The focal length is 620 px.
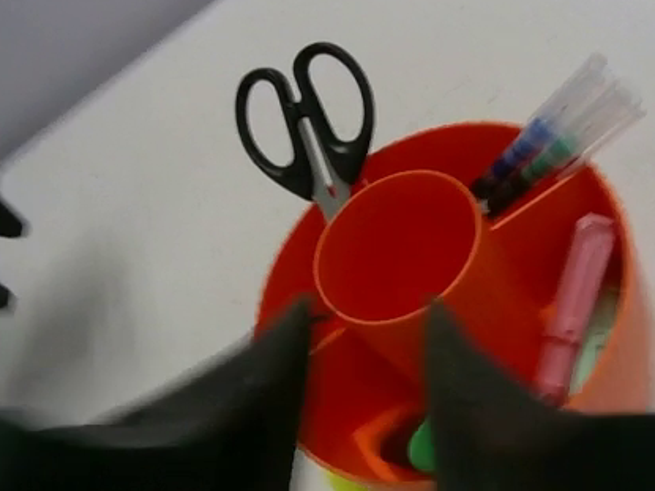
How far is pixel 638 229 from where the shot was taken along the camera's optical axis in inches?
11.61

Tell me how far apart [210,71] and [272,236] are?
9.88 inches

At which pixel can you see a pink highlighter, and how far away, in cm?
(576, 299), 21.7 cm

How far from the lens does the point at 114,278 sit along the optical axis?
499mm

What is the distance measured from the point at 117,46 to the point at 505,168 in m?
0.61

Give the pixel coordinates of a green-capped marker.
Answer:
(423, 446)

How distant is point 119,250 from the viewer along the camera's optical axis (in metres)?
0.52

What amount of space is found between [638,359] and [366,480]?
4.17 inches

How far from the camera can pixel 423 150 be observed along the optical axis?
0.27 metres

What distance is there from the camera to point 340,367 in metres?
0.25

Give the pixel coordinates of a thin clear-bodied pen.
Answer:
[561, 136]

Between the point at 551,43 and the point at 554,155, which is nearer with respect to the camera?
the point at 554,155

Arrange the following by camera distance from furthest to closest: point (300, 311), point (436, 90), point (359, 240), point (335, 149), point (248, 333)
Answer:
point (436, 90) → point (248, 333) → point (335, 149) → point (359, 240) → point (300, 311)

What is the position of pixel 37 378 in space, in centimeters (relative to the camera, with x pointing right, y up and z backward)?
(-21.3, -9.8, -47.9)

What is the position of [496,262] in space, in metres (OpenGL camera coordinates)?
(0.058, -0.006, -0.208)

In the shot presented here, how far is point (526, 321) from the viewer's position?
9.00 inches

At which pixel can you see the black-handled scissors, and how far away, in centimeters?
(302, 130), 27.6 centimeters

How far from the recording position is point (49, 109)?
753 mm

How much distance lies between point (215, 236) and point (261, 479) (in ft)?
1.28

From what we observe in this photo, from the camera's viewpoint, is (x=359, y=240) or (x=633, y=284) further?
(x=359, y=240)

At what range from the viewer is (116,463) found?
45 mm
